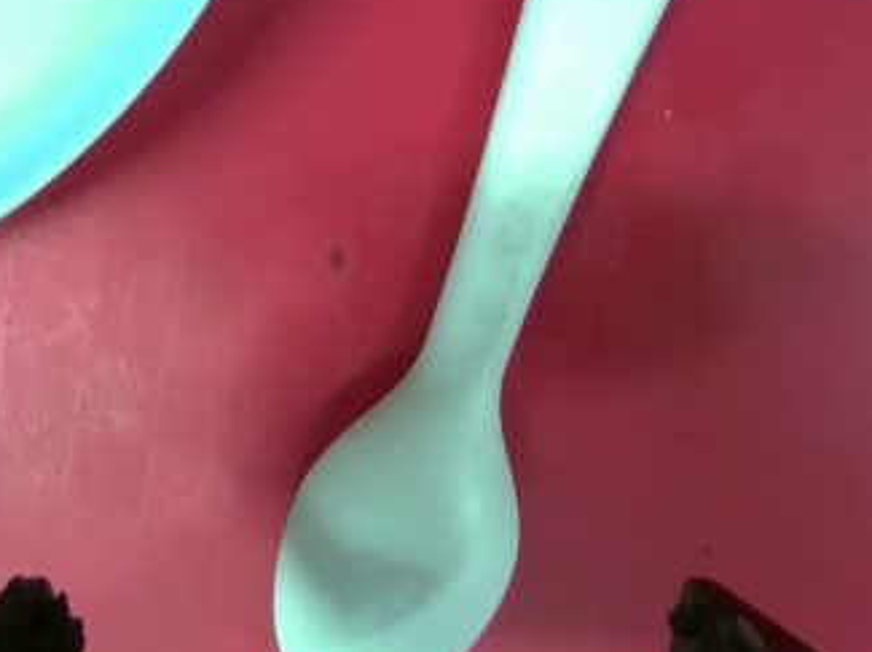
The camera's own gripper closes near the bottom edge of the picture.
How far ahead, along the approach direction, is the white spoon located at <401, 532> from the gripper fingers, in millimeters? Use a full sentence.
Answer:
Along the tool axis, the white spoon located at <401, 532> sits beyond the tool tip by 28 mm.
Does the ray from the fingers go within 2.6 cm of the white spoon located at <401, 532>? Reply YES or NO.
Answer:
YES.
